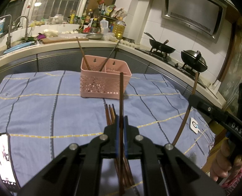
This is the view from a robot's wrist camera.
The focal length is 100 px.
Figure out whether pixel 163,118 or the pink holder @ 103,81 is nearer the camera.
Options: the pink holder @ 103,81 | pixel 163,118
the pink holder @ 103,81
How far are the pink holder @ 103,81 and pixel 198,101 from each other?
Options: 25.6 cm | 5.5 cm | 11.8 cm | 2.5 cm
25.6 cm
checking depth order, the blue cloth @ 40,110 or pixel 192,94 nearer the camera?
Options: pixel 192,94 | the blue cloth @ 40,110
pixel 192,94
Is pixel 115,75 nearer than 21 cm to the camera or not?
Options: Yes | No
No
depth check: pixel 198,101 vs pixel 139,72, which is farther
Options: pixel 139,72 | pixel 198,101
pixel 139,72
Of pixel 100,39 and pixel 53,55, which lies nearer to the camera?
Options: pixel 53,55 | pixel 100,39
pixel 53,55
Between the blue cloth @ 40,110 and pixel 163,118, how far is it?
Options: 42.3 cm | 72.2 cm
42.3 cm
